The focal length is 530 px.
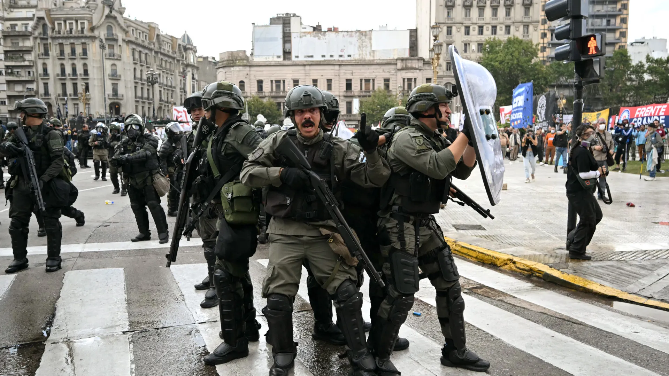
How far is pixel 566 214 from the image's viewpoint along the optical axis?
10.4 m

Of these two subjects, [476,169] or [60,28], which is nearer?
[476,169]

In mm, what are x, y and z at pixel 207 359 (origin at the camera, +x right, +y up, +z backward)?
(-939, -1262, -3936)

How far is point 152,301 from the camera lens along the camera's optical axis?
215 inches

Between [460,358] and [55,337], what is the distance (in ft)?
10.8

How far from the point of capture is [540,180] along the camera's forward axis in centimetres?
1688

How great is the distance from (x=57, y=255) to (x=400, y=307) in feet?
16.5

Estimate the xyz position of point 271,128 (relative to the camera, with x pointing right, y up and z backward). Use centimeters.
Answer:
(-120, 114, -1016)

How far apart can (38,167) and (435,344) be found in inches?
213

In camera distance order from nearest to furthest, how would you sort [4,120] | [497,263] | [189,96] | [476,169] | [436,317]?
[436,317] → [189,96] → [497,263] → [476,169] → [4,120]

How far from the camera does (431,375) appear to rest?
12.3 ft

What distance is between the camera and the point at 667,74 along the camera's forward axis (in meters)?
72.8

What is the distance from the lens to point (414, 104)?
3.89 m

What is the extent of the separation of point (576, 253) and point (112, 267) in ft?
19.8

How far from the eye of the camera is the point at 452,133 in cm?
584

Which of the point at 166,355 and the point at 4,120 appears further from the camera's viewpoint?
the point at 4,120

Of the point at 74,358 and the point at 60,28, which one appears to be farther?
the point at 60,28

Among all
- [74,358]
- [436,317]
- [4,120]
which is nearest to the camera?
[74,358]

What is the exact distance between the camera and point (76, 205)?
1235 cm

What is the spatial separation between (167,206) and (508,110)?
905 inches

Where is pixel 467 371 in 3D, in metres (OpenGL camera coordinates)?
(0.95, -1.31, -3.82)

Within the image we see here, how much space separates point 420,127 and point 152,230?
22.9ft

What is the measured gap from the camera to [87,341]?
14.4ft
